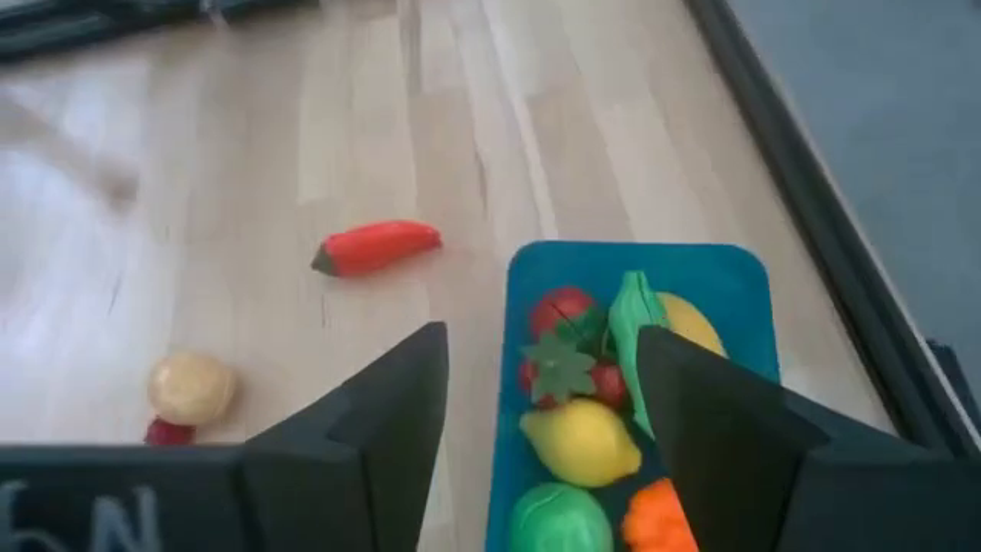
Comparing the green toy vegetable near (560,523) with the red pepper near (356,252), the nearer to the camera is the green toy vegetable.
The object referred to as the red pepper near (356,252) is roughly 0.086 m long.
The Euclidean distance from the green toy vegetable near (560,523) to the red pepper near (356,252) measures 0.204 m.
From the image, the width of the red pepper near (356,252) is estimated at 0.030 m.
